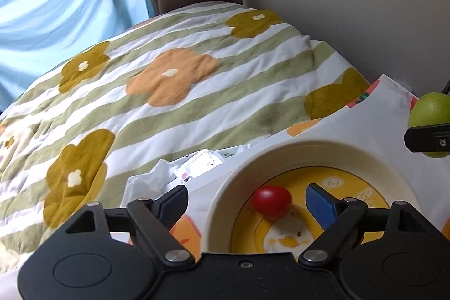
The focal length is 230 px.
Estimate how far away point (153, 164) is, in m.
0.47
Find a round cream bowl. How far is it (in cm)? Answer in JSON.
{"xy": [219, 200], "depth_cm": 19.3}
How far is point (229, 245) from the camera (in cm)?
19.0
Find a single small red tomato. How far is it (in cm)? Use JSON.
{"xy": [272, 202], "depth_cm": 19.8}
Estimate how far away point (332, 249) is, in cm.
6.4
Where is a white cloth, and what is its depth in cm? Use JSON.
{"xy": [392, 119], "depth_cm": 27.3}
